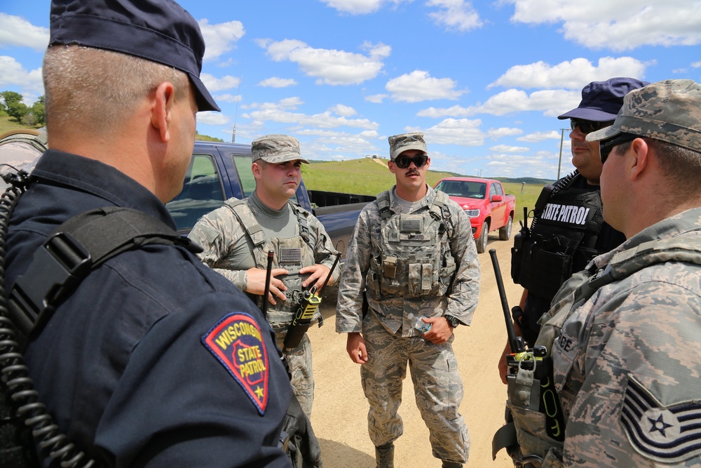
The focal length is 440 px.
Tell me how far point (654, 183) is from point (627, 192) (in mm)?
96

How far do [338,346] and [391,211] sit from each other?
254cm

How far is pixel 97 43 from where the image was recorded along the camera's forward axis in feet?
3.33

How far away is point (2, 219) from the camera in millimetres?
912

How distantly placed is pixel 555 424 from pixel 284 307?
6.06 ft

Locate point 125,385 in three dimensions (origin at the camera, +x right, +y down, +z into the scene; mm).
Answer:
(-386, 260, 759)

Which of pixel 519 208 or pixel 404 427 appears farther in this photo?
pixel 519 208

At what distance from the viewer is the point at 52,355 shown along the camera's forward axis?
792 millimetres

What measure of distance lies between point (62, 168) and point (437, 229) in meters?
2.54

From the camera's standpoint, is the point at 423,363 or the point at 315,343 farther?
the point at 315,343

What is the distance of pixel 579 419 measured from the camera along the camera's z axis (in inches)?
50.2

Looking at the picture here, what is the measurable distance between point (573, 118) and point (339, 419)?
299 centimetres

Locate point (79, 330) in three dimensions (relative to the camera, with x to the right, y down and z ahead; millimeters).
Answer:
(-490, 175, 799)

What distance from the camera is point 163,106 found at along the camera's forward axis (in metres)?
1.06

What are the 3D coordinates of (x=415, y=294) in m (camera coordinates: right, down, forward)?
(0.45, 0.42, 3.08)

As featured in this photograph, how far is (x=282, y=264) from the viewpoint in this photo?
3.03 meters

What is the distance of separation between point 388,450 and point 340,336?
2.34 m

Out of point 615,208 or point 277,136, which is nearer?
point 615,208

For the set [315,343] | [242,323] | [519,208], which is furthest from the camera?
[519,208]

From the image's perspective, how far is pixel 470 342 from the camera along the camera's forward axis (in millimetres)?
5594

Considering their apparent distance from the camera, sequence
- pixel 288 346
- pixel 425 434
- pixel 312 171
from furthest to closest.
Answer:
1. pixel 312 171
2. pixel 425 434
3. pixel 288 346

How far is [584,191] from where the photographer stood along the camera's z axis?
2.69 metres

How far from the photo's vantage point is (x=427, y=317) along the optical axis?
3.14 m
